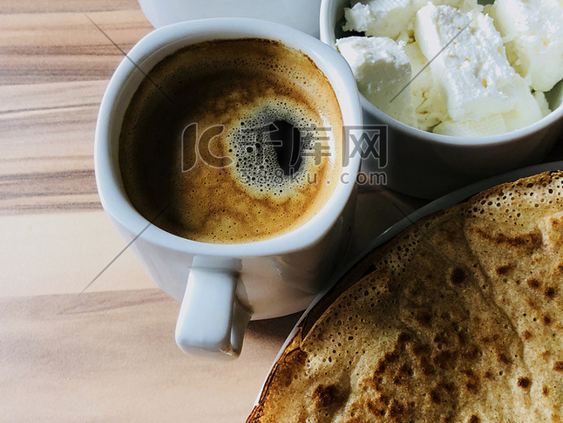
Camera distance of the cup handle at [212, 309]? Answer: 27.6 cm.
Camera distance of the black coffee at [232, 141]? Answer: 31.4 cm.
Camera distance of the white coffee cup at [228, 264]? Answer: 27.9 cm.
Camera distance of the surface at [383, 130]? Answer: 31.5 cm.
